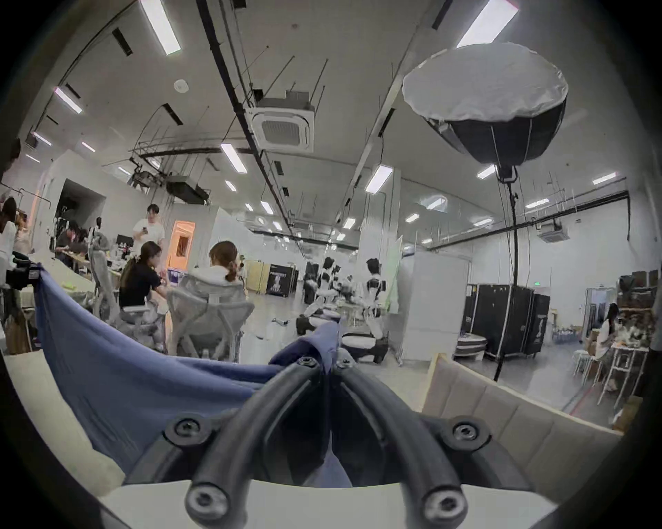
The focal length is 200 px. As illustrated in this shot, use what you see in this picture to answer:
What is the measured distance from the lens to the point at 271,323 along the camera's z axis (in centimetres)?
383.4

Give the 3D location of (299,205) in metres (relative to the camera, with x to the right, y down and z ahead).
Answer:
(-1.379, -2.581, 8.259)

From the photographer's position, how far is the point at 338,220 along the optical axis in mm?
7883

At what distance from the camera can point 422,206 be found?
6.771 meters

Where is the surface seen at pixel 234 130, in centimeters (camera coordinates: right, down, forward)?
(-280.0, -389.6, 436.4)

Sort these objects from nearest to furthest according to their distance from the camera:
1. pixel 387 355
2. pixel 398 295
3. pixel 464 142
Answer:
pixel 464 142
pixel 387 355
pixel 398 295

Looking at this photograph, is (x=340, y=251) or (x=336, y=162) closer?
(x=336, y=162)

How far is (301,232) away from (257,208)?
7.325 ft

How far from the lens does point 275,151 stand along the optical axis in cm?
567.7

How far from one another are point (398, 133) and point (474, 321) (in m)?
4.846

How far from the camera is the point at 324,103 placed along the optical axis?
3549 mm

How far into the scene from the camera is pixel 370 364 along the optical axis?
8.257 ft

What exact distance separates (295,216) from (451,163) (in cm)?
637.8

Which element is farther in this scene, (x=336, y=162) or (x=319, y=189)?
(x=319, y=189)

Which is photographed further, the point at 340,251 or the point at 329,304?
the point at 340,251

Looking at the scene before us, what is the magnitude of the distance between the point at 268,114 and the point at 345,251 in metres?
6.126

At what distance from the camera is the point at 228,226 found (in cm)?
669.3

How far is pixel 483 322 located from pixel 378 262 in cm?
264.3

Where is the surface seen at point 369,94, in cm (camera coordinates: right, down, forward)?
(81.7, -358.9, 305.8)

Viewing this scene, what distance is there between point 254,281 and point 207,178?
4524mm

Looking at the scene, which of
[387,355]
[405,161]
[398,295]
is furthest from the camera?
[405,161]

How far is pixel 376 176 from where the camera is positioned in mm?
3748

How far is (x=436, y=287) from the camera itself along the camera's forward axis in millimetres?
2700
